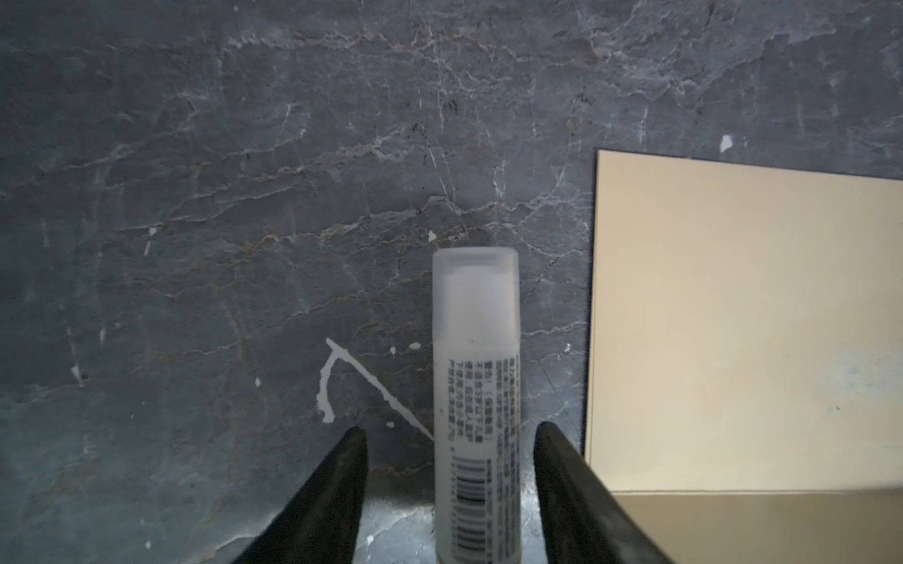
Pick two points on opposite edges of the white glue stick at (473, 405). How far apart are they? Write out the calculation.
Actual size ≈ 2.4 cm
Edges: (434, 405), (520, 405)
Apparent size = 520 − 434 = 86 px
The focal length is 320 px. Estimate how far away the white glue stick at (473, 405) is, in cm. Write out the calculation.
Distance = focal length × actual size / apparent size = 320 × 2.4 / 86 = 8.9 cm
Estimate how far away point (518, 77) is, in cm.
10.9
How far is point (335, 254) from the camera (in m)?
0.103
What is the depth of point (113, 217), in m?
0.098
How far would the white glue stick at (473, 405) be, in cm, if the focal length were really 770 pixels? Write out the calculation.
Distance = focal length × actual size / apparent size = 770 × 2.4 / 86 = 21.5 cm
